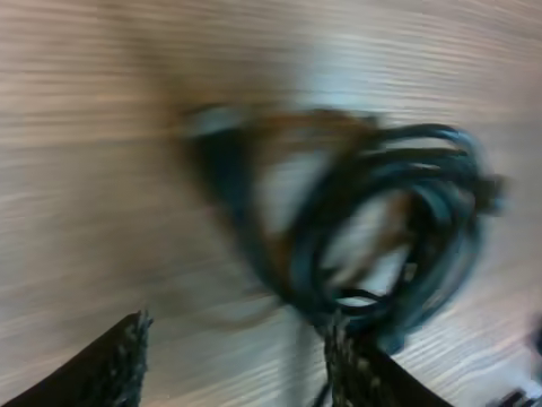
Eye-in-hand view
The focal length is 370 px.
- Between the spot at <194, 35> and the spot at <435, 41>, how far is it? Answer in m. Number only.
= 0.134
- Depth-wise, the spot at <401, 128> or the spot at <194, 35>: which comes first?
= spot at <194, 35>
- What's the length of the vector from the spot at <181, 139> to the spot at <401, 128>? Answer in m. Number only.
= 0.124
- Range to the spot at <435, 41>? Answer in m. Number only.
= 0.195
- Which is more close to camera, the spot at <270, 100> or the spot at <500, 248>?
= spot at <270, 100>
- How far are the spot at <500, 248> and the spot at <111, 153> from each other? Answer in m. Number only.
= 0.322
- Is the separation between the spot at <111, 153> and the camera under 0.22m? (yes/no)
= yes
